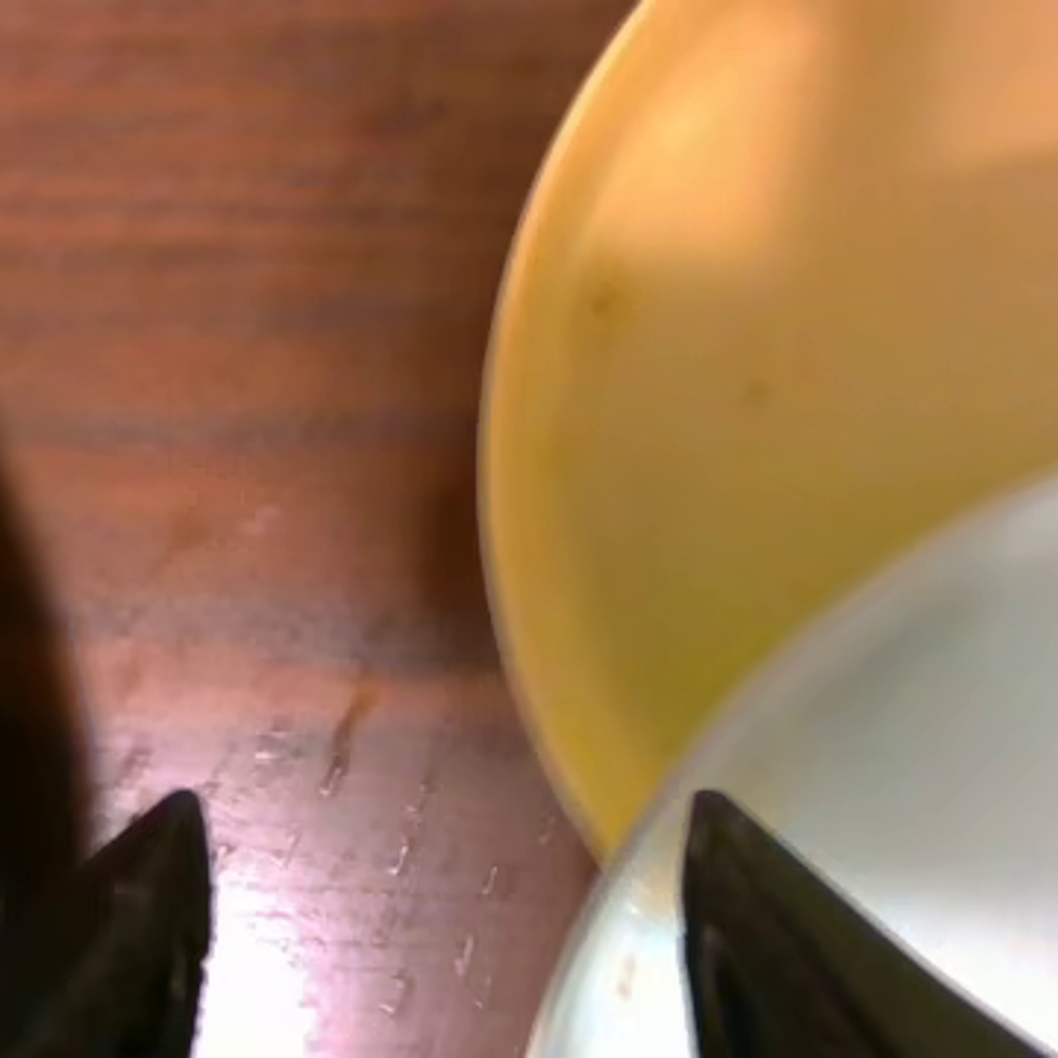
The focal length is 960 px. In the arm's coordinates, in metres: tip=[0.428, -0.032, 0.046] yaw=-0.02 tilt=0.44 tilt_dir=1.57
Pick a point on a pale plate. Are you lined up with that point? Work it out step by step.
Pale plate: at (1053, 745)
Spot straight below the gripper: (438, 747)
Error right in the picture ≈ 0.093 m
Error up in the picture ≈ 0.003 m
Picture right, in the arm's axes = (cos(yaw), sin(yaw)) = (cos(-0.02), sin(-0.02)) = (1.000, -0.020)
Picture up, in the arm's axes = (-sin(yaw), cos(yaw)) = (0.020, 1.000)
Move = error right × picture right + error up × picture up = 0.093 × (1.000, -0.020) + 0.003 × (0.020, 1.000) = (0.093, 0.001) m
Target = tip + move = (0.428, -0.032) + (0.093, 0.001) = (0.521, -0.031) m
Length of the move = √(0.093² + 0.001²) = 0.093 m
Lined up (within 0.02 m)? 0.093 ≥ 0.02, so no
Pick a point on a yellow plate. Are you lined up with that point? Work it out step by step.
Yellow plate: at (944, 236)
Spot straight below the gripper: (438, 747)
Error right in the picture ≈ 0.078 m
Error up in the picture ≈ 0.081 m
Picture right, in the arm's axes = (cos(yaw), sin(yaw)) = (cos(-0.02), sin(-0.02)) = (1.000, -0.020)
Picture up, in the arm's axes = (-sin(yaw), cos(yaw)) = (0.020, 1.000)
Move = error right × picture right + error up × picture up = 0.078 × (1.000, -0.020) + 0.081 × (0.020, 1.000) = (0.080, 0.079) m
Target = tip + move = (0.428, -0.032) + (0.080, 0.079) = (0.508, 0.047) m
Length of the move = √(0.080² + 0.079²) = 0.112 m
Lined up (within 0.02 m)? 0.112 ≥ 0.02, so no
